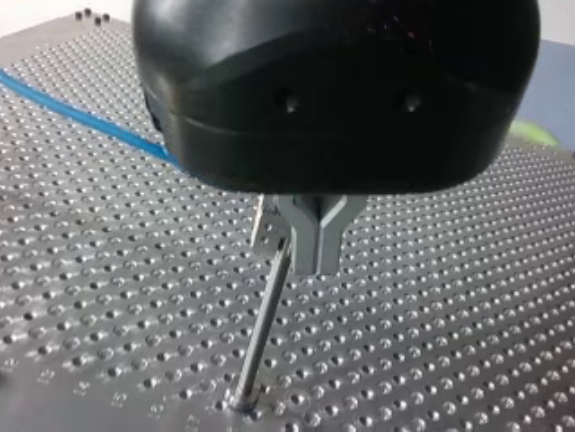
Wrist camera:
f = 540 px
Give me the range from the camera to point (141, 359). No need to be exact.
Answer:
12 inches.
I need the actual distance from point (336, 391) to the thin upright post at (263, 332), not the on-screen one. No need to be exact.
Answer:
3 inches.
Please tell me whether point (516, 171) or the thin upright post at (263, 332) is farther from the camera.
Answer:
Point (516, 171).
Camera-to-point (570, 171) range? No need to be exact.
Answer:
29 inches.
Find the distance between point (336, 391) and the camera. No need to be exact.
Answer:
13 inches.
